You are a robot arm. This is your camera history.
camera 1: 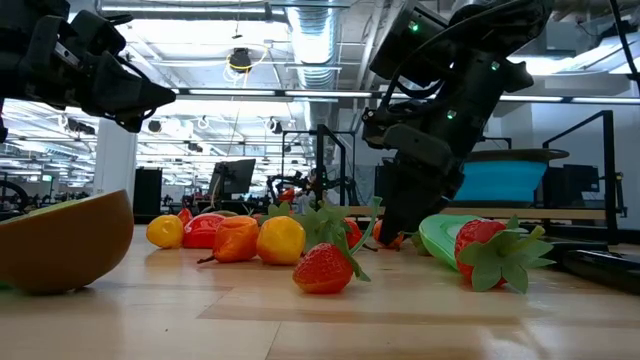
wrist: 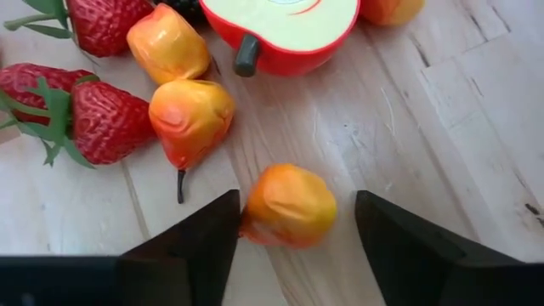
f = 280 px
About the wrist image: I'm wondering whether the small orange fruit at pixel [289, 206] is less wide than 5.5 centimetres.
Yes
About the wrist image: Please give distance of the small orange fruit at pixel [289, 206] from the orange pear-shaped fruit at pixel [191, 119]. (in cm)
Around 4.5 centimetres
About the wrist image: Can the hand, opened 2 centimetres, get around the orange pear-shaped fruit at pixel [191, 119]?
No
